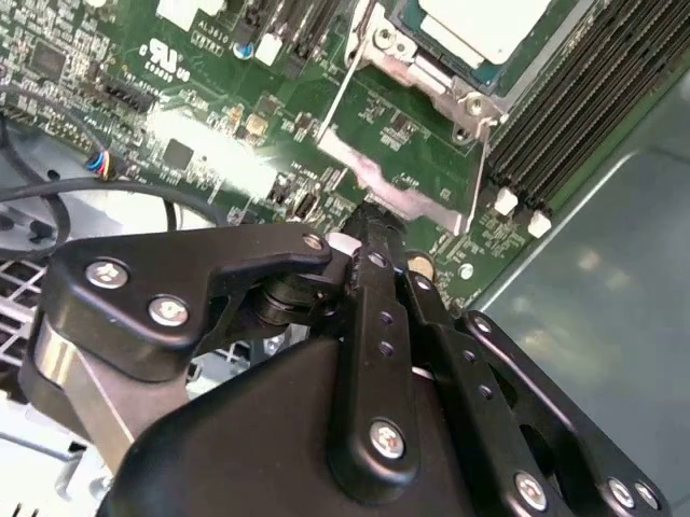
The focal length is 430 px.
### depth of the surface at (549,185)
[millimeters] Roughly is fine. Write numbers in words.
one hundred ninety-four millimetres

### distance camera the surface at (686,416)
[millimeters] Roughly is fine. Write numbers in words.
two hundred fifty-five millimetres

### Estimate the real-world distance between the surface at (609,463) and the surface at (549,185). [millimeters] Roughly is fine. Write numbers in words.
one hundred thirty-seven millimetres

